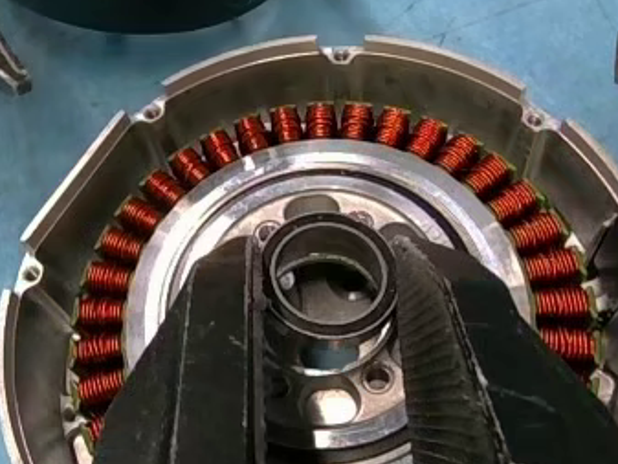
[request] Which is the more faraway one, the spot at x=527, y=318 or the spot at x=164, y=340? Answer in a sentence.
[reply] Of the spot at x=527, y=318 and the spot at x=164, y=340, the one sitting further away is the spot at x=527, y=318.
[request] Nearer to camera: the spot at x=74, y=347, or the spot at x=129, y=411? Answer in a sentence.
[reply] Of the spot at x=129, y=411 and the spot at x=74, y=347, the one nearer the lens is the spot at x=129, y=411.
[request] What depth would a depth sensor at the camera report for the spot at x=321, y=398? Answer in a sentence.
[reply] The spot at x=321, y=398 lies at roughly 10.4 centimeters from the camera.
